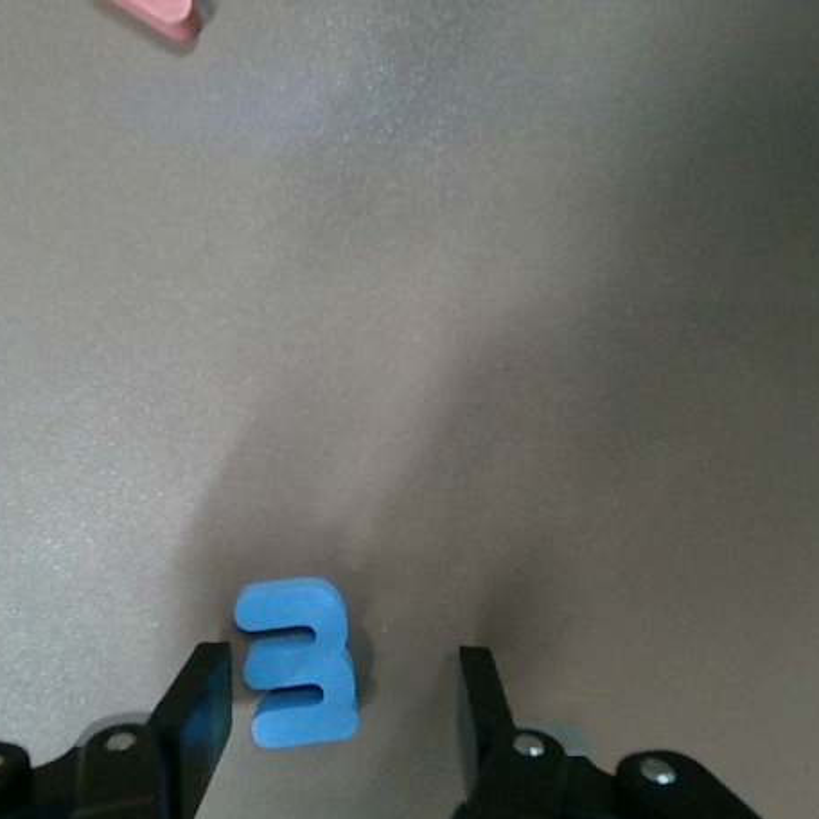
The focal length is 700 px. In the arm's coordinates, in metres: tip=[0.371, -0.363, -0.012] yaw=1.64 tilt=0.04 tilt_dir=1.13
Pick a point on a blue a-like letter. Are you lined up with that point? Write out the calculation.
Blue a-like letter: pixel (306, 678)
Spot straight below the gripper: (342, 701)
Offset right in the image: about -0.007 m
Offset up in the image: about 0.011 m
Image right, in the arm's axes = (cos(yaw), sin(yaw)) = (cos(1.64), sin(1.64)) = (-0.069, 0.998)
Image up, in the arm's axes = (-sin(yaw), cos(yaw)) = (-0.998, -0.069)
Move = offset right * image right + offset up * image up = -0.007 * (-0.069, 0.998) + 0.011 * (-0.998, -0.069) = (-0.010, -0.008) m
Goal = tip + move = (0.371, -0.363) + (-0.010, -0.008) = (0.361, -0.371) m
Length of the move = sqrt((-0.010)^2 + (-0.008)^2) = 0.013 m
Lined up (within 0.02 m)? 0.013 < 0.02, so yes
